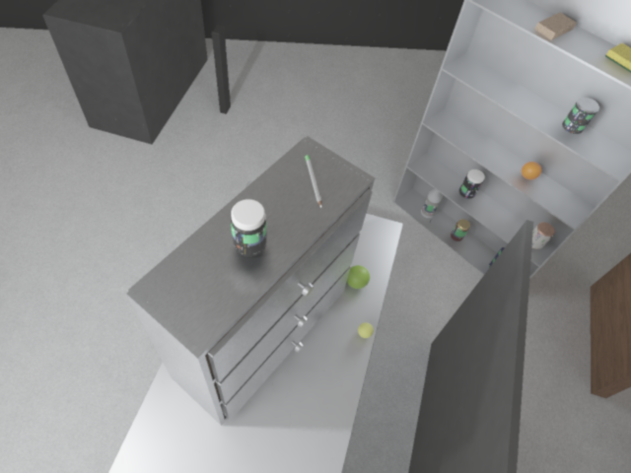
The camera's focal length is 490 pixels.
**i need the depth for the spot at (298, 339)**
About 1.33 m.

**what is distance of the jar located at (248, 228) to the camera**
About 0.85 m.

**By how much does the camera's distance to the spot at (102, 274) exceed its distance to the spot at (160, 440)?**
About 1.13 m.

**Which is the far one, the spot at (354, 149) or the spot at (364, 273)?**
The spot at (354, 149).

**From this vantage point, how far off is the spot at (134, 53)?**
About 2.36 m.

